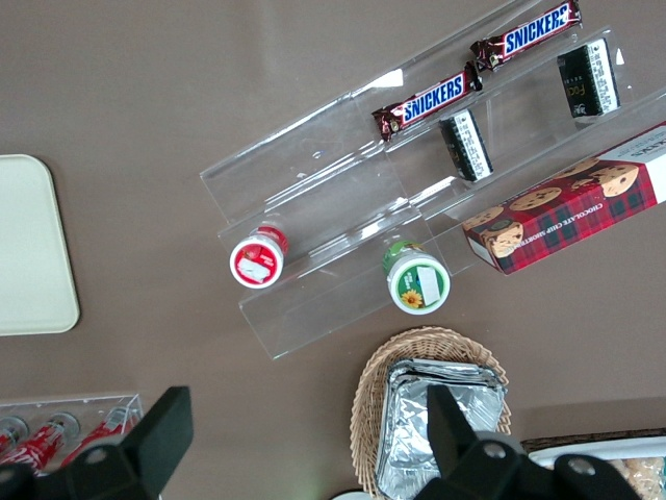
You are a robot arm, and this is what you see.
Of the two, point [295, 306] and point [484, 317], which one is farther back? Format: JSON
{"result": "point [484, 317]"}
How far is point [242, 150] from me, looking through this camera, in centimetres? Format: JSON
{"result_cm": 54.5}
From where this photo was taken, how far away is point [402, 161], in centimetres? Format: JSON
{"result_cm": 56.1}
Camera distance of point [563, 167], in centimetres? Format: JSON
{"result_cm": 55.2}
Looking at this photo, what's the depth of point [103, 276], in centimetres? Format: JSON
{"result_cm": 58.7}
